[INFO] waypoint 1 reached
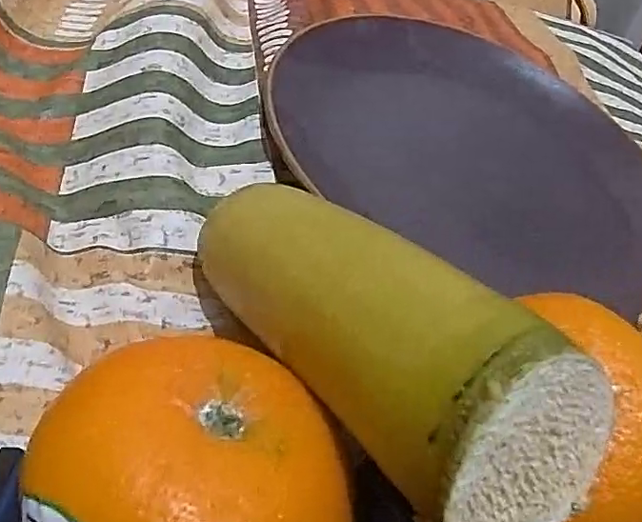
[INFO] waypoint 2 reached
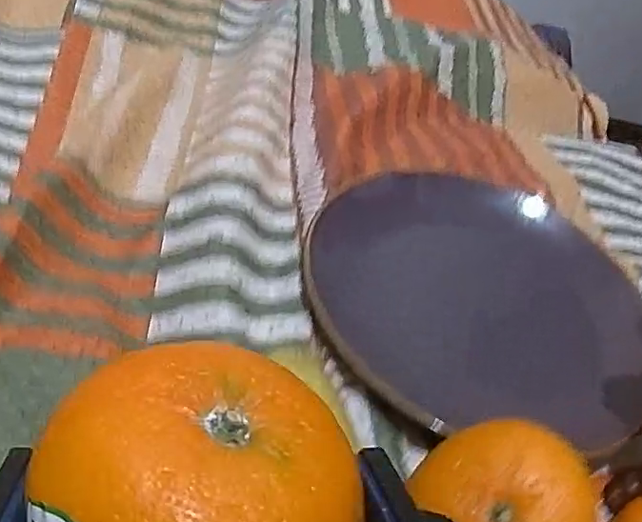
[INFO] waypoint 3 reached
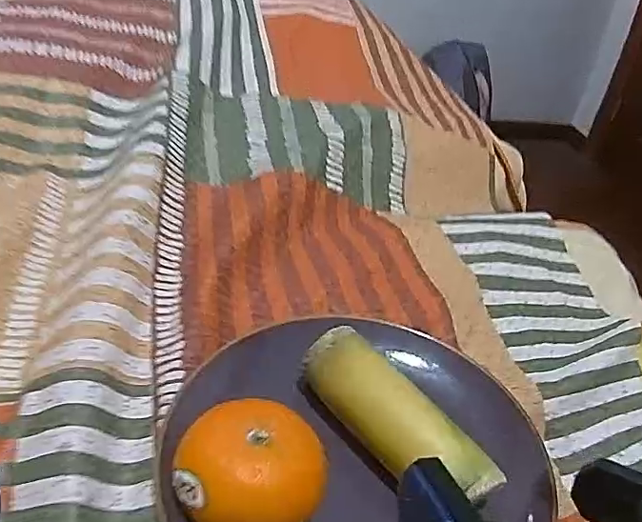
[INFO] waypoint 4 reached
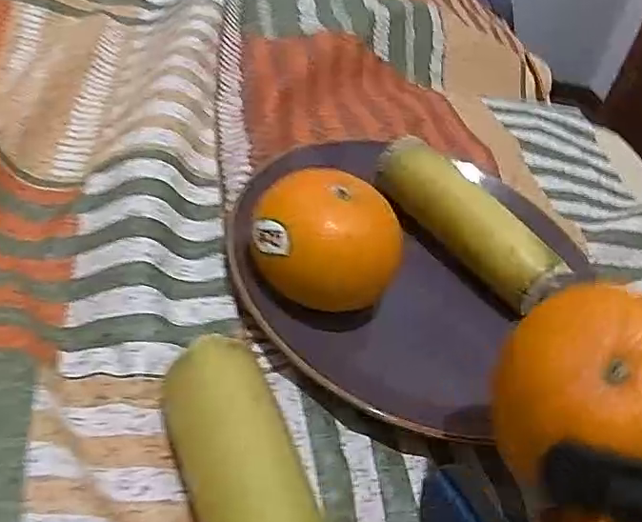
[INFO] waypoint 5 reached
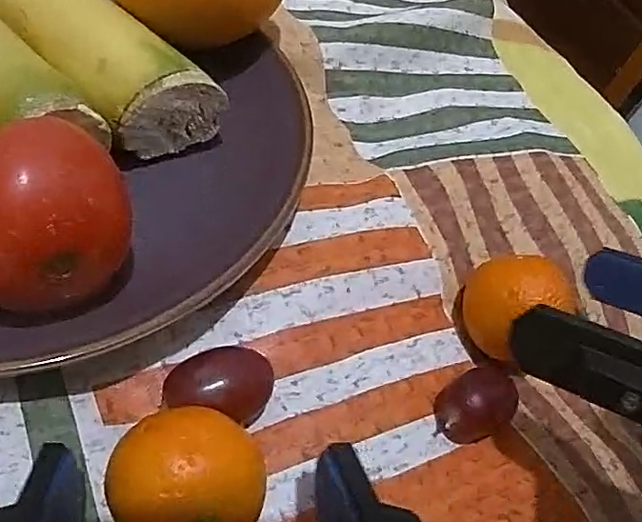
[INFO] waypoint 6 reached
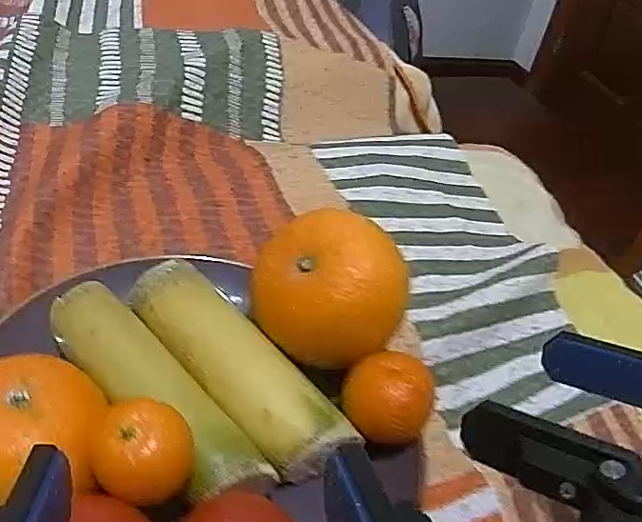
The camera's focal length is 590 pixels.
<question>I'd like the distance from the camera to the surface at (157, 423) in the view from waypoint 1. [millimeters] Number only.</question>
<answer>85</answer>
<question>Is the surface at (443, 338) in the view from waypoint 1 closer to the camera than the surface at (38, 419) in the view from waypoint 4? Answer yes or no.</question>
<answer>Yes</answer>
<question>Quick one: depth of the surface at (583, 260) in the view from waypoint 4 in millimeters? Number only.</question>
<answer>302</answer>
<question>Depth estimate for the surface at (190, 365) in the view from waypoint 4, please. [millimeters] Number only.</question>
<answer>182</answer>
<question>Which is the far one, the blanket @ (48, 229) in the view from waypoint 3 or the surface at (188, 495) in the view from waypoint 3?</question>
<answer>blanket @ (48, 229) in the view from waypoint 3</answer>
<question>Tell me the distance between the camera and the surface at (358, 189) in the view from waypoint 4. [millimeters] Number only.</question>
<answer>240</answer>
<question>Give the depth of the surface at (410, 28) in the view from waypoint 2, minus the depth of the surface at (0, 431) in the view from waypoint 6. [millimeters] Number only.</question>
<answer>365</answer>
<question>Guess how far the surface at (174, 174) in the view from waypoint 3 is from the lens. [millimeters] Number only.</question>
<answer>398</answer>
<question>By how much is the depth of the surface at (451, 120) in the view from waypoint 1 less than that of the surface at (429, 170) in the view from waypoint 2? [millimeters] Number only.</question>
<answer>128</answer>
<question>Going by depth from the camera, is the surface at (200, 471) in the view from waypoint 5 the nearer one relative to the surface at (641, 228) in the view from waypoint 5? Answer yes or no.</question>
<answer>Yes</answer>
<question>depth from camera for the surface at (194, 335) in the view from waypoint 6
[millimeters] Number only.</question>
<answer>229</answer>
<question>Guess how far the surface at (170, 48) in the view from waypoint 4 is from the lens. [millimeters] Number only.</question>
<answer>340</answer>
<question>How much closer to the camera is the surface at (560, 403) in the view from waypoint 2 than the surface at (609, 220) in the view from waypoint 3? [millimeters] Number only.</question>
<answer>1641</answer>
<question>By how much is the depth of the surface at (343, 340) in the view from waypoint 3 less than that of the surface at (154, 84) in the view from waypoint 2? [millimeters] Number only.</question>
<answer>73</answer>
